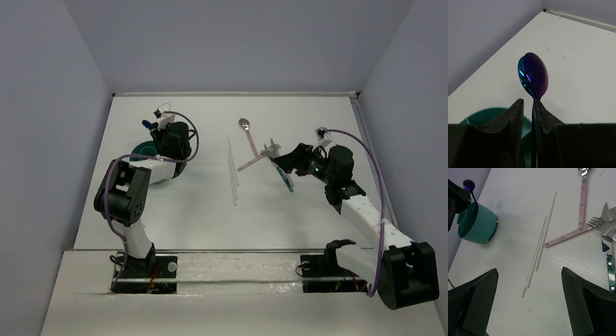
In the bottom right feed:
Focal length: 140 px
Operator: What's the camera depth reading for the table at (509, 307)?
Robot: 0.385 metres.
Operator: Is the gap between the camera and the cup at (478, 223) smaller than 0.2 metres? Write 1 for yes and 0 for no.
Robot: 0
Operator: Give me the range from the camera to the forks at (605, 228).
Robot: 0.260 metres.
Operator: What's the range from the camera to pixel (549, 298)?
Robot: 0.314 metres.
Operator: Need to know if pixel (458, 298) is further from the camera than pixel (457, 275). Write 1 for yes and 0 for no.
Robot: 0
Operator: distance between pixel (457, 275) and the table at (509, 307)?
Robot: 0.395 metres.
